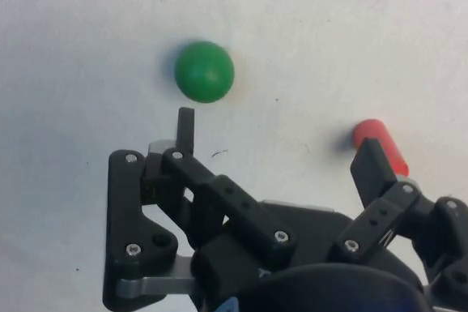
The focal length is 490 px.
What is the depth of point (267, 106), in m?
0.414
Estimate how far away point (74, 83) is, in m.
0.402
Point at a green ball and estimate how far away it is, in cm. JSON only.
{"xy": [203, 72], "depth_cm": 34.9}
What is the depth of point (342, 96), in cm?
40.8
